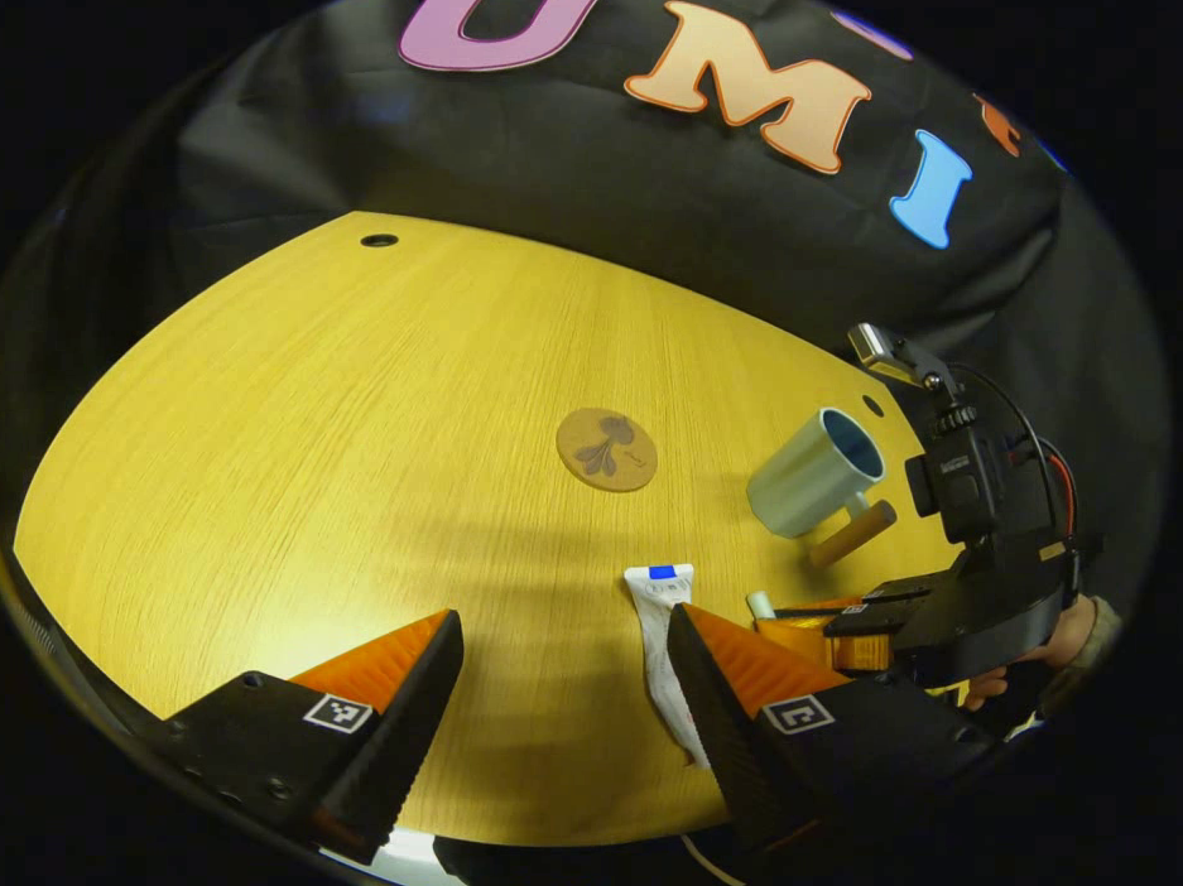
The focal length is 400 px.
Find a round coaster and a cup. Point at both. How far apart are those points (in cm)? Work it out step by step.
Round coaster: at (606, 446), depth ≈ 31.9 cm
Cup: at (820, 471), depth ≈ 25.7 cm
Offset in the image plane ≈ 15.6 cm
Depth offset = 31.9 − 25.7 = 6.2 cm
Straight-line distance = √(offset in the image plane² + depth offset²) = √(15.6² + 6.2²) = 16.8 cm
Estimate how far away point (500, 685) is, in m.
0.18
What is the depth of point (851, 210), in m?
0.41
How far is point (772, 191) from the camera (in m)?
0.43
